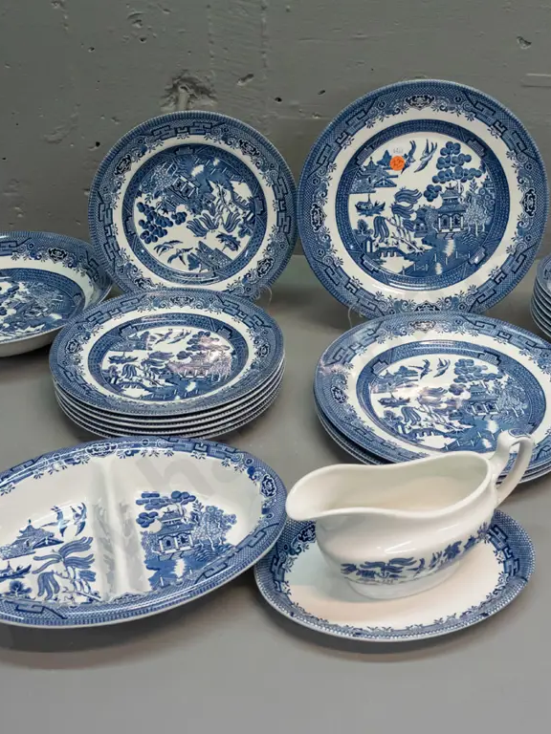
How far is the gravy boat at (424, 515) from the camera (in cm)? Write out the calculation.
Endpoints: (285, 509), (530, 461)
Actual size ≈ 18.0 cm
Apparent size = √((530 − 285)² + (509 − 461)²) = 250 px
Focal length ≈ 910 px
Distance = focal length × actual size ÷ apparent size = 910 × 18.0 ÷ 250 = 65.5 cm
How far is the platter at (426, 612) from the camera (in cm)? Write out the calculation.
Endpoints: (255, 583), (534, 571)
Actual size ≈ 20.8 cm
Apparent size = √((534 − 255)² + (583 − 571)²) = 279 px
Distance = focal length × actual size ÷ apparent size = 910 × 20.8 ÷ 279 = 67.8 cm
